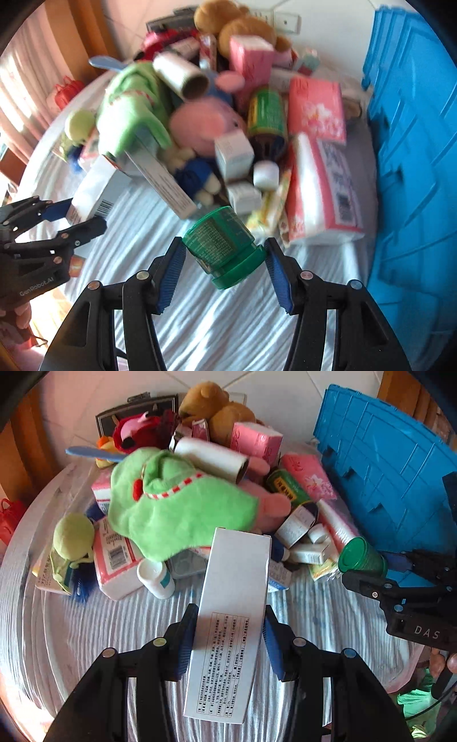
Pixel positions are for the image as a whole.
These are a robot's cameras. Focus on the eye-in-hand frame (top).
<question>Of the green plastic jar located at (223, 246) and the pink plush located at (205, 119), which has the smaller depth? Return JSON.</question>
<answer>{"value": "green plastic jar"}</answer>
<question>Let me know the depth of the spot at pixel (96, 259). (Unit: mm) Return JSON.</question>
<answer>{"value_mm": 181}</answer>
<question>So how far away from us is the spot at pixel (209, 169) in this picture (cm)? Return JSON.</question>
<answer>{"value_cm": 17.2}</answer>
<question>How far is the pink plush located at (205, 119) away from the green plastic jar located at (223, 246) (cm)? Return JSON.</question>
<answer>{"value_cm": 12.5}</answer>
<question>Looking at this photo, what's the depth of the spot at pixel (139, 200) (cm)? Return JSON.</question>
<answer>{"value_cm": 21.8}</answer>
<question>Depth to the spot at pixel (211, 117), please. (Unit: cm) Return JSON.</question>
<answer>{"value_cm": 16.6}</answer>
